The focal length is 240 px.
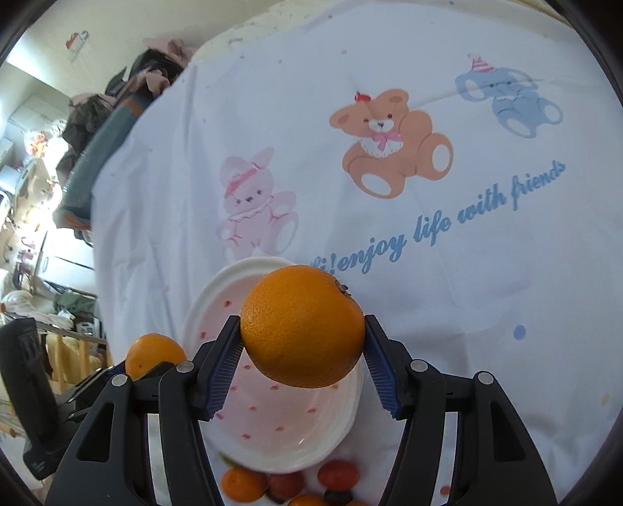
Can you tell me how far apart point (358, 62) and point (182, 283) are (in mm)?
384

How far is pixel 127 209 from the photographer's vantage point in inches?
14.49

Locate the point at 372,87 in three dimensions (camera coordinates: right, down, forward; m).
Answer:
(0.083, -0.202, 0.220)

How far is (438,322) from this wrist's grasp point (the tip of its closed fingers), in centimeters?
9.4

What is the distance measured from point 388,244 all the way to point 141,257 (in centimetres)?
37.7

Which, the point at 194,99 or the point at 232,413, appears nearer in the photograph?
the point at 232,413

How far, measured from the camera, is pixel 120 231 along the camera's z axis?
1.185ft

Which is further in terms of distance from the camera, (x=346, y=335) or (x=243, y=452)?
(x=243, y=452)

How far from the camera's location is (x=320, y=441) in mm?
145

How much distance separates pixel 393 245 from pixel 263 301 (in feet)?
0.382

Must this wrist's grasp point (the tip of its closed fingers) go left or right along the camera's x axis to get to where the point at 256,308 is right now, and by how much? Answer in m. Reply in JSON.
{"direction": "left", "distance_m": 0.021}

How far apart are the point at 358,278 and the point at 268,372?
10.9 cm

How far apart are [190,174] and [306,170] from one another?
20.6cm

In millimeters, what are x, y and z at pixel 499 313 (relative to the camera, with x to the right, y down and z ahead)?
(135, 37, 120)

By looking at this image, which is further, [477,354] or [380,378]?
[477,354]

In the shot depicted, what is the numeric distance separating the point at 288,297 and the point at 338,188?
14.2 centimetres

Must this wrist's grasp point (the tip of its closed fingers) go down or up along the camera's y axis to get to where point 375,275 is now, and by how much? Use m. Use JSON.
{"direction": "up", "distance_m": 0.024}

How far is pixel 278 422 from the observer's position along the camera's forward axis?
18.3 cm

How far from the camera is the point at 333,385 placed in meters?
0.170

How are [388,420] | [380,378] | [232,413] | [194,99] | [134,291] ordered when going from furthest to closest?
[194,99], [134,291], [232,413], [388,420], [380,378]

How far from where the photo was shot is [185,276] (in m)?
0.283

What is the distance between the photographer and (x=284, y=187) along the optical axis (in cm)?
24.7

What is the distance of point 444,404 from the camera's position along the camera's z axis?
0.053 metres

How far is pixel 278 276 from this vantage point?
11.4 centimetres

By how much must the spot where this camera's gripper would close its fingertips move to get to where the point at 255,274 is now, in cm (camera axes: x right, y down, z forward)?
(-4.5, -2.2, 9.6)

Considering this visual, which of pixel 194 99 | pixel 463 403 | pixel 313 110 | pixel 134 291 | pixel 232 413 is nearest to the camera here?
pixel 463 403

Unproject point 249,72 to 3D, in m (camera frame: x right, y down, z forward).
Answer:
(-0.105, -0.372, 0.365)
